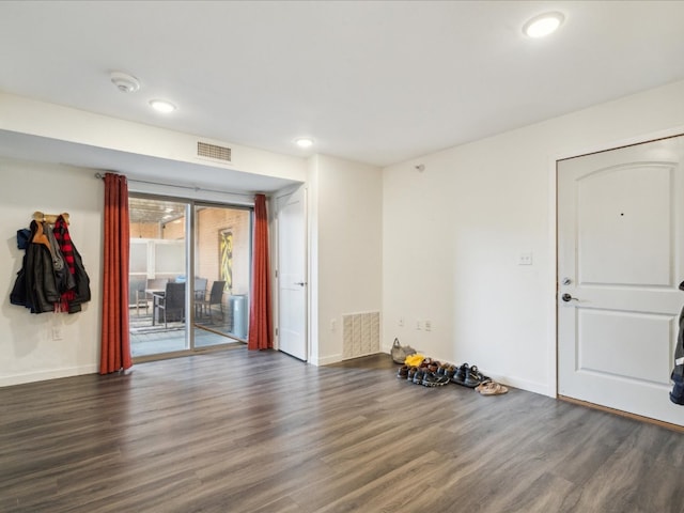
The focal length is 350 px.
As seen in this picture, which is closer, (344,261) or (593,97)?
(593,97)

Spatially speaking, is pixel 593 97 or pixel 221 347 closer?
pixel 593 97

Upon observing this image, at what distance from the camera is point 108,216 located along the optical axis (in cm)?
397

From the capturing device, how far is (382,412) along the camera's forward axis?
9.57 ft

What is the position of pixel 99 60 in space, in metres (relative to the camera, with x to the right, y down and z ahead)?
(-1.60, -1.30, 2.32)

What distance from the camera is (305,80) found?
2.61 m

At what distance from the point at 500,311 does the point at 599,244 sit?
108 centimetres

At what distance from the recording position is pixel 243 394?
10.9 feet

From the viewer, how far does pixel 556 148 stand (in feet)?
10.5

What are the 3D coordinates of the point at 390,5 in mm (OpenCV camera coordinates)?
(256, -1319, 1850)

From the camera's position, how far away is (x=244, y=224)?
535 centimetres

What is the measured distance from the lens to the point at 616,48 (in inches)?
86.9

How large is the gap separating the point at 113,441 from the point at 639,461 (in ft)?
11.3

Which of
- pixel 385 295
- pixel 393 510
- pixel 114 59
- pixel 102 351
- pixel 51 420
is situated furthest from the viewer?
pixel 385 295

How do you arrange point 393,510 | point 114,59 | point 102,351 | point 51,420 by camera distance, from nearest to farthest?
1. point 393,510
2. point 114,59
3. point 51,420
4. point 102,351

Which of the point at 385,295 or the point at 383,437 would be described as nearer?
the point at 383,437

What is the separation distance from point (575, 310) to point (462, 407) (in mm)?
1325

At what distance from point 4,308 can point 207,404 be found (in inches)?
94.4

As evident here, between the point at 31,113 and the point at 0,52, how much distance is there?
2.30ft

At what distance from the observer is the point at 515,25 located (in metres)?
2.00

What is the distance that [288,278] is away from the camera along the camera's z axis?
4.87 m

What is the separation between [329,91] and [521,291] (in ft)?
8.46

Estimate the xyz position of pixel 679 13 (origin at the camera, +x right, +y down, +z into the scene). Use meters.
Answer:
(1.83, -1.32, 1.90)
